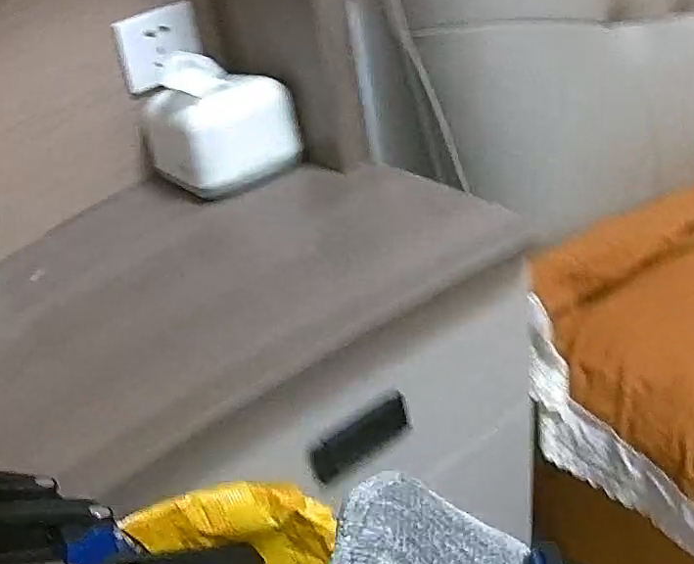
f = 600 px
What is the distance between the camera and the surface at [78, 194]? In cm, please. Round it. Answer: Approx. 62 centimetres.
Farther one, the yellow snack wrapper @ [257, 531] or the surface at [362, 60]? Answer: The surface at [362, 60].
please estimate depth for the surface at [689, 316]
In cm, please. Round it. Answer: Approx. 67 centimetres.
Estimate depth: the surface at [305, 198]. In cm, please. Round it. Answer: Approx. 51 centimetres.
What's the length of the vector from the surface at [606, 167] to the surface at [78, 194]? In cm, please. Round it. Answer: Approx. 65 centimetres.
